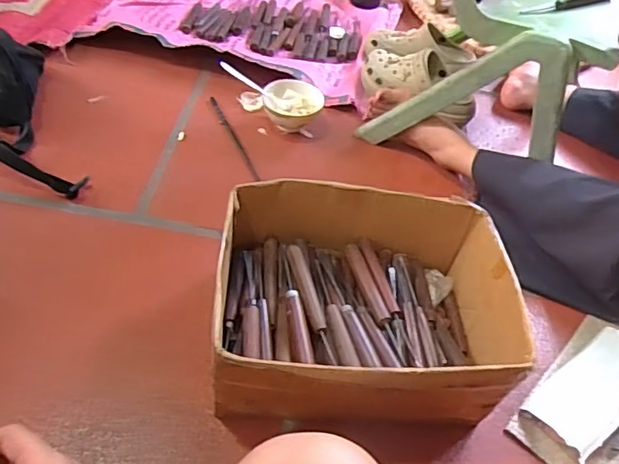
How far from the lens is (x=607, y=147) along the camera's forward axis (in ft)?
3.608

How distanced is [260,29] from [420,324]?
0.877m

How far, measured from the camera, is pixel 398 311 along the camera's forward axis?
2.157ft

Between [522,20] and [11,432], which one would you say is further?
[522,20]

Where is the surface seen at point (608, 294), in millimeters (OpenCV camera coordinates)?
(425, 89, 766)

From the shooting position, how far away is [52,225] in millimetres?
811

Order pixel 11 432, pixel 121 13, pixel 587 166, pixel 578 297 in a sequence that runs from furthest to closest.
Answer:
pixel 121 13 > pixel 587 166 > pixel 578 297 > pixel 11 432

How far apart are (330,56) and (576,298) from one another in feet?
2.364

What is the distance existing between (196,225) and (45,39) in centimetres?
64.6

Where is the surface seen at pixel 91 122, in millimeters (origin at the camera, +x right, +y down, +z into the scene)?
(-402, -201, 987)

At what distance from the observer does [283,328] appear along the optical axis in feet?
2.107

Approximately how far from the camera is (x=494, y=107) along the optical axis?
3.814 ft

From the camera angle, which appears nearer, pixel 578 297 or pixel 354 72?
pixel 578 297

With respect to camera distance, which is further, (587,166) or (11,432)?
(587,166)

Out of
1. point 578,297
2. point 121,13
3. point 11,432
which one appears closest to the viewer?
point 11,432

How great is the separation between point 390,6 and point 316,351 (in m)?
1.109

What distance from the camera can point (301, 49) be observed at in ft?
3.953

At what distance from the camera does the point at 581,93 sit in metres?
1.084

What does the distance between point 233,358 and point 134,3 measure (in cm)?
106.6

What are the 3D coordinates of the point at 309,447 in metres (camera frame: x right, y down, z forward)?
(0.000, 0.161, 0.398)

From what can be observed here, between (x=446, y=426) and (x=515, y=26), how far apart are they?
0.601 meters

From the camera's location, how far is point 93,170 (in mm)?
887

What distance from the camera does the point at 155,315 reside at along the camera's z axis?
809 millimetres
